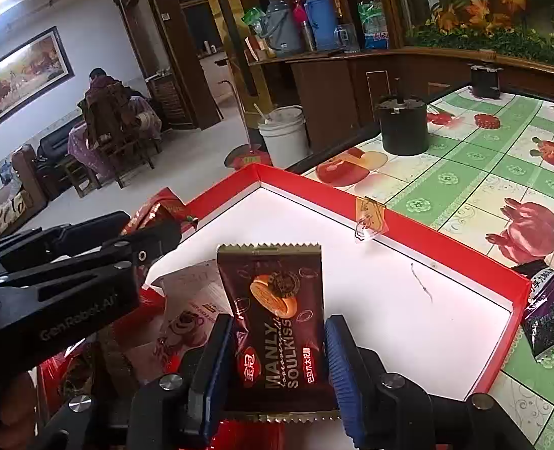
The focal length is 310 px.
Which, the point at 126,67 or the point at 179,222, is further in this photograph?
the point at 126,67

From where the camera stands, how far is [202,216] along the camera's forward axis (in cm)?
28.4

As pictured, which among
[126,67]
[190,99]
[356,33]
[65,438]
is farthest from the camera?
[126,67]

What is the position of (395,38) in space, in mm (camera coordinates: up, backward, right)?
(854, -1148, 531)

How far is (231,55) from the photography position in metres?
2.034

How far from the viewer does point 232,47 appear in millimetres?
1963

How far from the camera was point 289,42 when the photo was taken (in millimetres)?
1526

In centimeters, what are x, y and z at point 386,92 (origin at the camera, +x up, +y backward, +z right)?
(63.7, -131.7, 51.5)

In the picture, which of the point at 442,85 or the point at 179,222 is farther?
the point at 442,85

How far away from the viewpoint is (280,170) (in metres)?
0.280

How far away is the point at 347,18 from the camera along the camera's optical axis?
1253 millimetres

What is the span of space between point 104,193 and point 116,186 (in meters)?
0.155

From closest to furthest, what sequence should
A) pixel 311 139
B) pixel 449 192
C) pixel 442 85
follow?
pixel 449 192
pixel 442 85
pixel 311 139

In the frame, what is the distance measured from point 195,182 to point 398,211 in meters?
2.236

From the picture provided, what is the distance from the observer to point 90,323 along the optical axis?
0.089m

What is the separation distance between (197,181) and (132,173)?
1212 millimetres

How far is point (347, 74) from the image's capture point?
131.1 centimetres

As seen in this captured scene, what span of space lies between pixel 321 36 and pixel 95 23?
4178 millimetres

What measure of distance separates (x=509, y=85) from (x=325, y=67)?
877 mm

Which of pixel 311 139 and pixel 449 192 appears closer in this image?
pixel 449 192

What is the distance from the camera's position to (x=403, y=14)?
1084 millimetres

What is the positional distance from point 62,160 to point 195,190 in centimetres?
252.8

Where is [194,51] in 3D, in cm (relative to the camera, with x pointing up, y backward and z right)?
(209.7, -321.7, -98.0)
